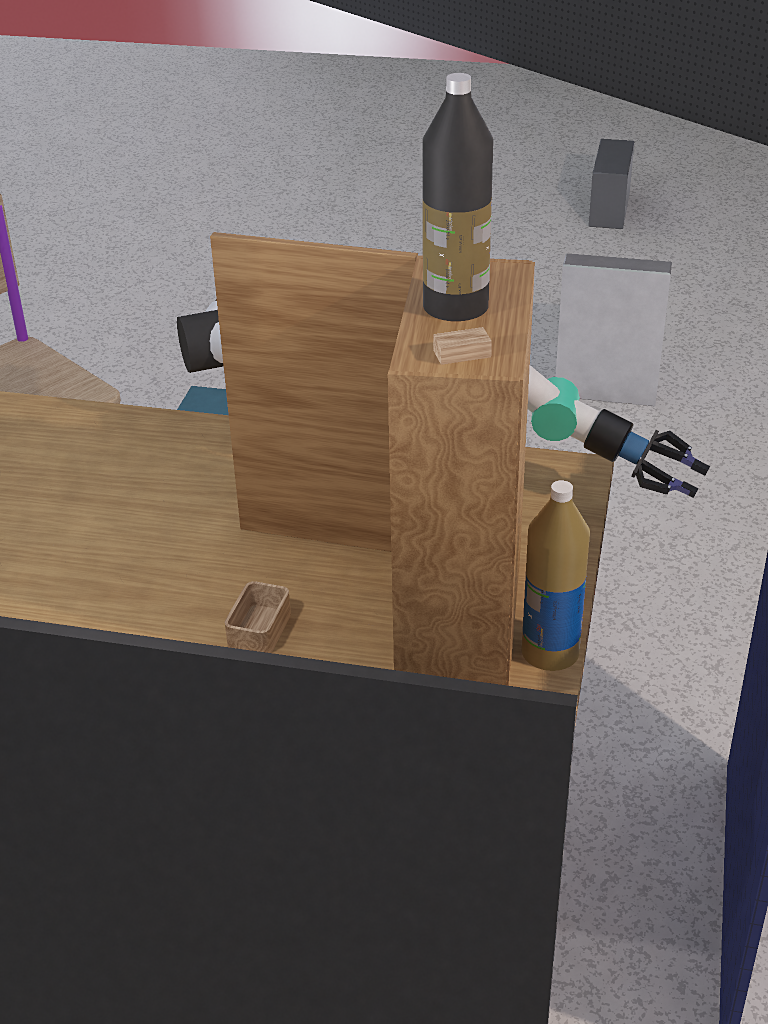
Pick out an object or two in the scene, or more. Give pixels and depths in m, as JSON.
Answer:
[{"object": "tray", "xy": [258, 617], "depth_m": 2.211}, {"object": "bottle", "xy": [457, 207], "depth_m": 1.748}]

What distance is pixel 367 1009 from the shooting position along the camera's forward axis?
6.998 ft

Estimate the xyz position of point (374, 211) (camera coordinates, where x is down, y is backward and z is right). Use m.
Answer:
(-1.102, -5.142, -0.035)

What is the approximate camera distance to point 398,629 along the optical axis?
200.2 cm

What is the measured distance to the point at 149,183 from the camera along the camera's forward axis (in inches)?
211.67

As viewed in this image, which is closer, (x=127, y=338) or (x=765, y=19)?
(x=127, y=338)

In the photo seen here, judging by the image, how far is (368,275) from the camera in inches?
79.98

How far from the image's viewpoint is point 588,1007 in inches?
99.22

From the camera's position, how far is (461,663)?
202.6 centimetres

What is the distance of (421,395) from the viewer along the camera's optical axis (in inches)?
69.14

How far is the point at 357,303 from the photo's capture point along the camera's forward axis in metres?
2.06

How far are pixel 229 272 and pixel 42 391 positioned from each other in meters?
1.38

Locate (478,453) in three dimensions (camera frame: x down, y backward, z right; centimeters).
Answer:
(-7.5, -179.8, 12.1)

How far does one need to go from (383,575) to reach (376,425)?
10.26 inches

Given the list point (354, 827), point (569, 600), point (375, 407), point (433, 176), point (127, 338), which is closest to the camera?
point (433, 176)

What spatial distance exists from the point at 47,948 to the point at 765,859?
112.3 cm

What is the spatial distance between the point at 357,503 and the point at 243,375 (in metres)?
0.28
